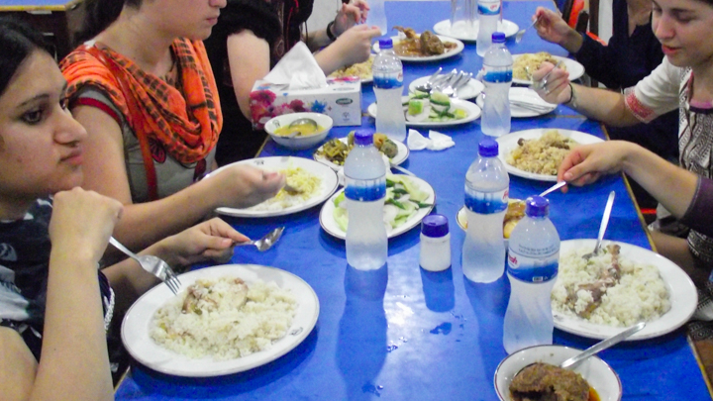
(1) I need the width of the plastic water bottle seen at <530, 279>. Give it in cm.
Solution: 6.4 centimetres or so.
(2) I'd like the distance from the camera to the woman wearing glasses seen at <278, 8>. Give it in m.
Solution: It's about 2.266 metres away.
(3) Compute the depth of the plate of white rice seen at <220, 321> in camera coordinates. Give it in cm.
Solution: It's about 122.9 centimetres away.
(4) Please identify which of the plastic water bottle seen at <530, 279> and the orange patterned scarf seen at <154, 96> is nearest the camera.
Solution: The plastic water bottle is closer to the camera.
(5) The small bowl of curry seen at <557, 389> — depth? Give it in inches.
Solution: Looks like 43.7 inches.
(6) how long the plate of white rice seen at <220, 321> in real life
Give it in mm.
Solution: Looks like 264 millimetres.
